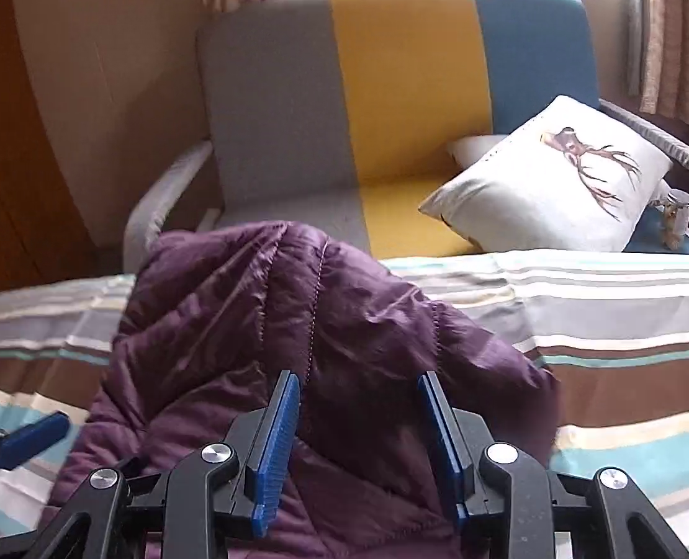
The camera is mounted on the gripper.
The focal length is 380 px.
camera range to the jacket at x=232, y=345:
16.1 cm.
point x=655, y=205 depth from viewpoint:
61.6 cm.
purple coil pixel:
Not in this picture.
